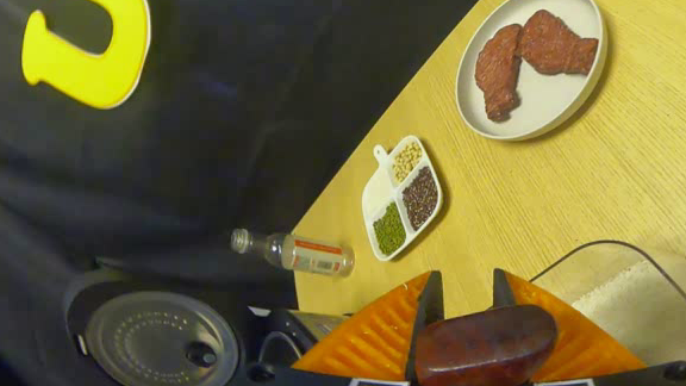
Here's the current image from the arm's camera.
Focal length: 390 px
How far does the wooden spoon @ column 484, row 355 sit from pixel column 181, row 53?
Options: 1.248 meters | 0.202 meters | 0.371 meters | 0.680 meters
0.680 meters
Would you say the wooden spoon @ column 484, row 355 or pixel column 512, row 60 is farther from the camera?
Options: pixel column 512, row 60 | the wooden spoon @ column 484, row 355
pixel column 512, row 60
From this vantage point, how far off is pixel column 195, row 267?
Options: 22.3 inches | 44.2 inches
44.2 inches
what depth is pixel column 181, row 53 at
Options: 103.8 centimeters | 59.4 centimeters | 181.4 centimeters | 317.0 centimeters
59.4 centimeters
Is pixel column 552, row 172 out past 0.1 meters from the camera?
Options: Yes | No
Yes
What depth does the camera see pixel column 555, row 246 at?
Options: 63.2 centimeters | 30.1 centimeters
30.1 centimeters
